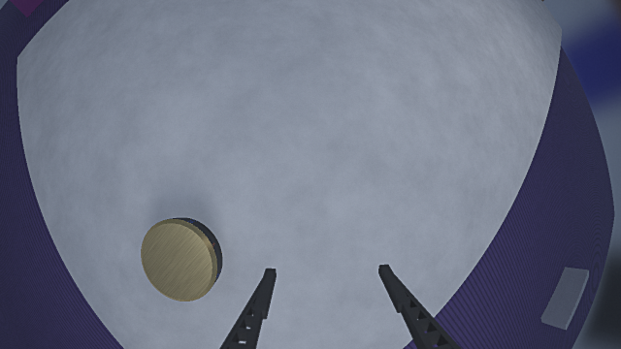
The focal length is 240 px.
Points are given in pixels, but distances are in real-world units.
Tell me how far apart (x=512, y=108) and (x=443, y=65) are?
0.631 feet

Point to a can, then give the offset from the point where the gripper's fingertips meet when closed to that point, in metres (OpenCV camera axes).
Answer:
[181,258], offset (-0.133, 0.016, 0.049)

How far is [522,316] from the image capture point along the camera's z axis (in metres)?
1.01

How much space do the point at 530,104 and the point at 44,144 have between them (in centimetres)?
92.5

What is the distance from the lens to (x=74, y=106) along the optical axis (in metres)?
0.21

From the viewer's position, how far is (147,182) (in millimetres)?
227

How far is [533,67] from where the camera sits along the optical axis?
388 mm

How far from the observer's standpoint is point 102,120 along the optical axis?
0.22 meters

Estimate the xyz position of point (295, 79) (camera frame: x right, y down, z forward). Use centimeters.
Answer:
(-1.8, -11.4, 26.9)

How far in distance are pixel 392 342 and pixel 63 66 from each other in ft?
2.18

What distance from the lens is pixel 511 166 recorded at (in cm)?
31.8

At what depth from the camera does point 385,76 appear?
0.952 ft

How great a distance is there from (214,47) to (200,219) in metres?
0.21

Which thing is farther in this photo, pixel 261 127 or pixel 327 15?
pixel 327 15

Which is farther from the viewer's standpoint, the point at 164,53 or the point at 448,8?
the point at 448,8

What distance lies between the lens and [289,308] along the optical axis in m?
0.24

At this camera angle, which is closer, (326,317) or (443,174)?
(326,317)

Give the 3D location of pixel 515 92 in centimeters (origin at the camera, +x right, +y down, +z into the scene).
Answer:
(43.2, -17.3, 34.9)
